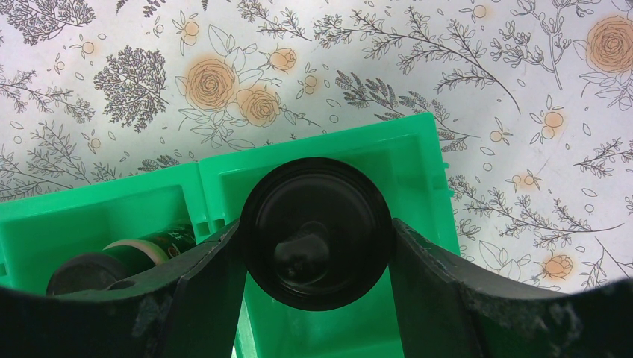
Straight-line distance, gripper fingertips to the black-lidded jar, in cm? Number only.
2.9
